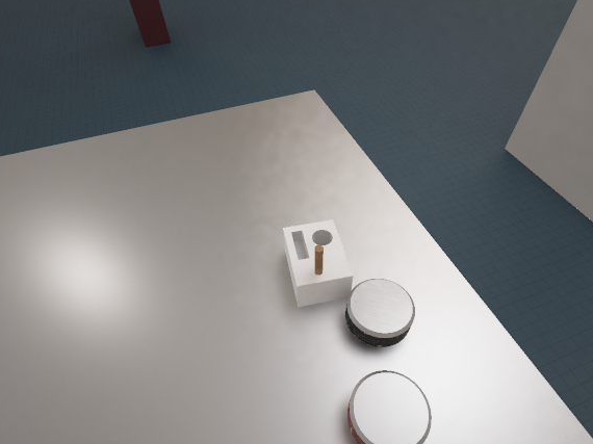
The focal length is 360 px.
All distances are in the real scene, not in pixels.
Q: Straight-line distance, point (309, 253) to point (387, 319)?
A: 132 mm
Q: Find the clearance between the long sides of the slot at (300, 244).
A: 15 mm
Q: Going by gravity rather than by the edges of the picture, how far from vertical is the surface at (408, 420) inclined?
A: 90 deg
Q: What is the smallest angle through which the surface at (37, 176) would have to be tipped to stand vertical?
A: 90 deg
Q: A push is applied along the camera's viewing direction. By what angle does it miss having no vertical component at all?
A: 47 deg
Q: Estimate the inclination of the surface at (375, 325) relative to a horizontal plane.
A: 2 deg
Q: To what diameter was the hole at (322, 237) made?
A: 29 mm
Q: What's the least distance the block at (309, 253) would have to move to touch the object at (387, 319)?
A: 5 mm
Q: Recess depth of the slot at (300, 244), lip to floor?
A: 19 mm
